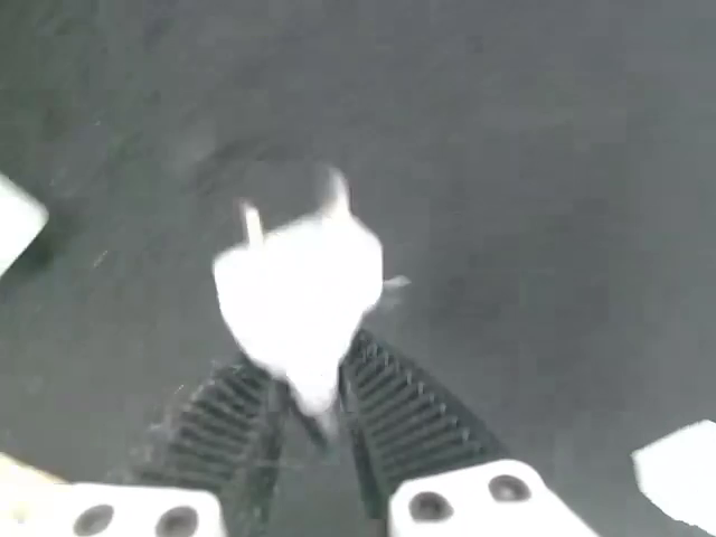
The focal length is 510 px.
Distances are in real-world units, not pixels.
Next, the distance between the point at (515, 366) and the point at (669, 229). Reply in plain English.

The distance separating the point at (515, 366) and the point at (669, 229) is roughly 0.095m.

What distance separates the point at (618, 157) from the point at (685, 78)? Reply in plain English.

The straight-line distance between the point at (618, 157) and the point at (685, 78) is 0.043m.

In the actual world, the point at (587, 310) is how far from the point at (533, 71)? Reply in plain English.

The segment joining the point at (587, 310) and the point at (533, 71) has a length of 0.111m.

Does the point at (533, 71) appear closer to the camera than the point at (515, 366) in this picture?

Yes.

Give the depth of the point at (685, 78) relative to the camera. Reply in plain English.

The point at (685, 78) appears at a camera distance of 0.216m.

